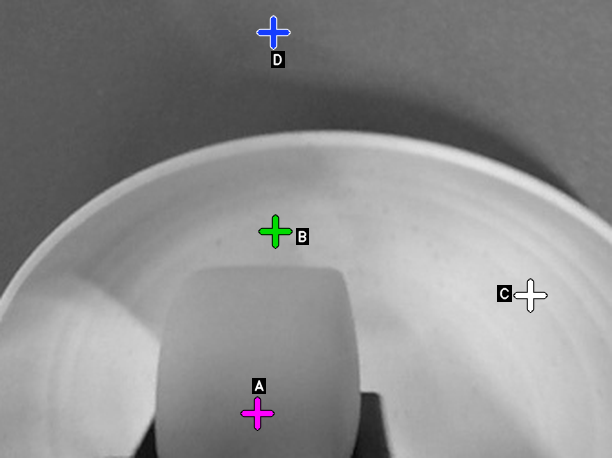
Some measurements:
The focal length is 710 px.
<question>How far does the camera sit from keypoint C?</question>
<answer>17.7 centimetres.</answer>
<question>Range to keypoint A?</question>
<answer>12.4 centimetres.</answer>
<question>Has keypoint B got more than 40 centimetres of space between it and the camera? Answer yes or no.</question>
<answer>No.</answer>
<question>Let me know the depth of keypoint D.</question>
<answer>17.1 centimetres.</answer>
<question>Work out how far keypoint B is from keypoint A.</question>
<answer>6.7 centimetres.</answer>
